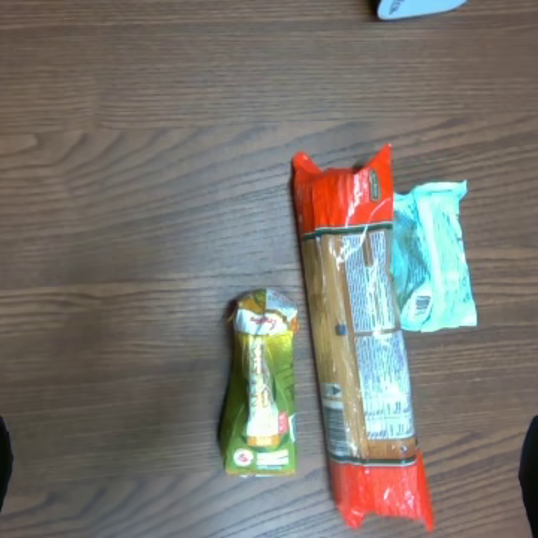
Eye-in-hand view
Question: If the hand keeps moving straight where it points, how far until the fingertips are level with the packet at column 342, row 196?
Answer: 28.9 centimeters more.

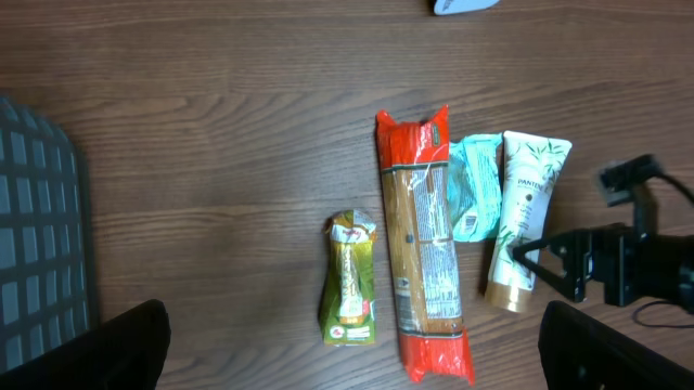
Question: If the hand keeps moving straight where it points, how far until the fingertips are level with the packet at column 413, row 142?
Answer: 28.7 centimeters more.

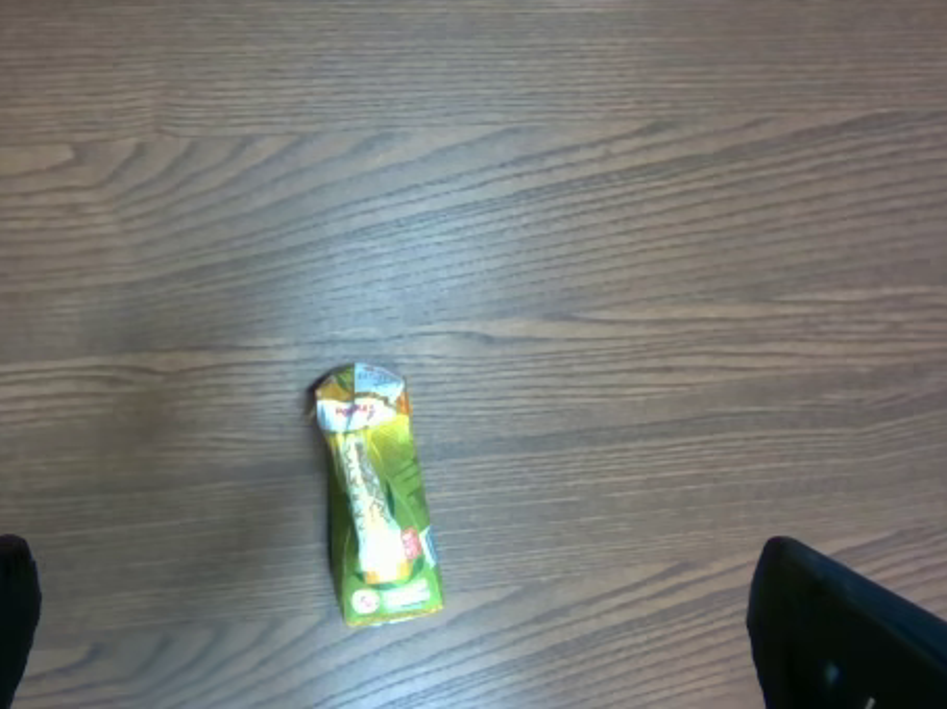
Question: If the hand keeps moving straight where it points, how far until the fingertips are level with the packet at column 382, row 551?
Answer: 20.0 centimeters more.

